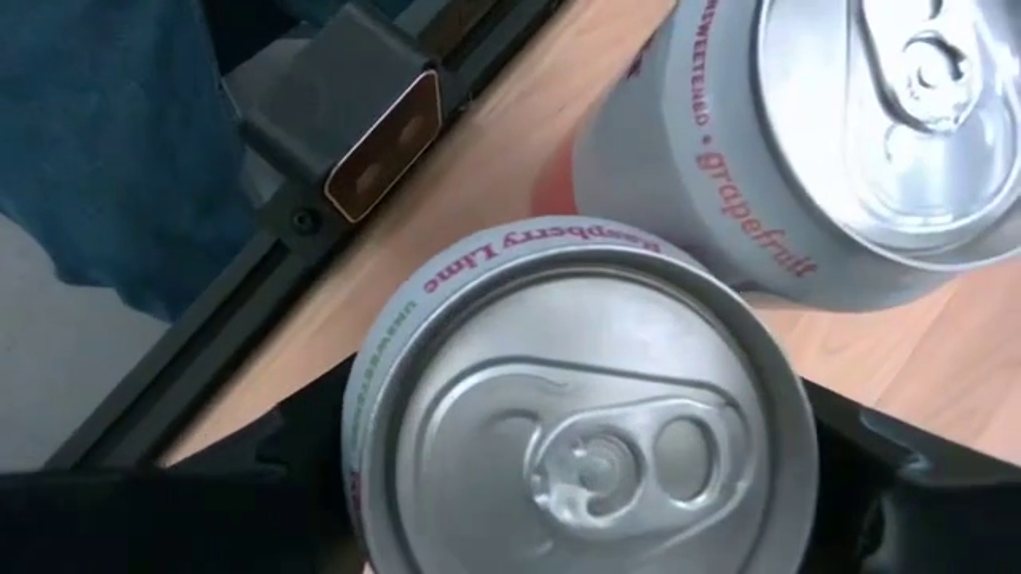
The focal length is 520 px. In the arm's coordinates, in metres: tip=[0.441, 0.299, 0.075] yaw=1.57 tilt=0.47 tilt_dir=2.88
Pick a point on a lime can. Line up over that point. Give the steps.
Lime can: at (575, 415)
Where the gripper would land: (556, 376)
Gap right in the picture ≈ -0.008 m (measured parallel to the ground, though from here the point appears right of the landing spot)
Gap up in the picture ≈ -0.001 m
Picture right, in the arm's axes = (cos(yaw), sin(yaw)) = (cos(1.57), sin(1.57)) = (0.001, 1.000)
Picture up, in the arm's axes = (-sin(yaw), cos(yaw)) = (-1.000, 0.001)
Move = gap right · picture right + gap up · picture up = -0.008 · (0.001, 1.000) + (-0.001) · (-1.000, 0.001) = (0.001, -0.008) m
Goal = tip + move = (0.441, 0.299) + (0.001, -0.008) = (0.442, 0.291) m
Distance to move = √(0.001² + (-0.008)²) = 0.008 m
Lined up to begin with (within 0.02 m)? 0.008 < 0.02, so yes
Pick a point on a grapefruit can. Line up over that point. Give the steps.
Grapefruit can: at (846, 128)
Where the gripper would land: (556, 376)
Gap right in the picture ≈ 0.029 m
Gap up in the picture ≈ 0.037 m
Picture right, in the arm's axes = (cos(yaw), sin(yaw)) = (cos(1.57), sin(1.57)) = (0.001, 1.000)
Picture up, in the arm's axes = (-sin(yaw), cos(yaw)) = (-1.000, 0.001)
Move = gap right · picture right + gap up · picture up = 0.029 · (0.001, 1.000) + 0.037 · (-1.000, 0.001) = (-0.037, 0.029) m
Goal = tip + move = (0.441, 0.299) + (-0.037, 0.029) = (0.404, 0.328) m
Distance to move = √((-0.037)² + 0.029²) = 0.047 m
Lined up to begin with (within 0.02 m)? 0.047 ≥ 0.02, so no
